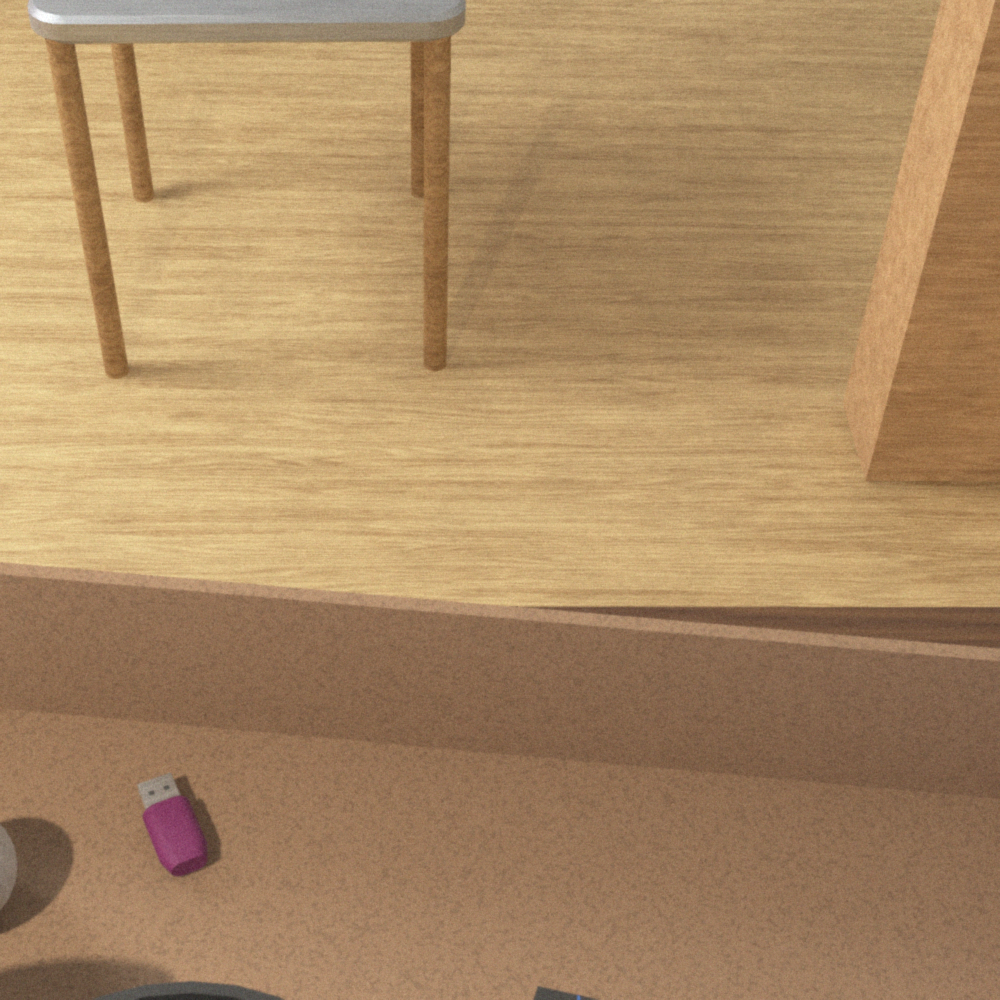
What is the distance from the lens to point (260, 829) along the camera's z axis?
527 millimetres

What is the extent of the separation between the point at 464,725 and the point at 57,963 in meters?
0.15

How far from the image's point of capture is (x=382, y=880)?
0.51 meters

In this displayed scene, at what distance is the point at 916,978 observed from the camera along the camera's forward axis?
0.49 m

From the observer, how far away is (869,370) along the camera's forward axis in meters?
1.74

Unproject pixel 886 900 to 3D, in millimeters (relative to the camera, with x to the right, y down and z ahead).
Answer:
(128, 133, 515)

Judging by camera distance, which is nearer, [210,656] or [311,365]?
[210,656]

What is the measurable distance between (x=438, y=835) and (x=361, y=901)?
0.04 meters

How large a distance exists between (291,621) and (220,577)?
1.12 meters

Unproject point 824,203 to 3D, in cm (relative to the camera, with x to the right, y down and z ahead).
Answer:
(45.5, -41.6, 217.5)

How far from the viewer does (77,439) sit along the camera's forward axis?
176.4 cm

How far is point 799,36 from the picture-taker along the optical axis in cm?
253.6

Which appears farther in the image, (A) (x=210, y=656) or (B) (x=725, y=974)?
(A) (x=210, y=656)

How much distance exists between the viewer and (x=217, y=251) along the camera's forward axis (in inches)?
80.32

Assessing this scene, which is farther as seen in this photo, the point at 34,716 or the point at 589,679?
the point at 34,716

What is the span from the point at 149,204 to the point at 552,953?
1778 millimetres

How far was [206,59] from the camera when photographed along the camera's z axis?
2412 millimetres
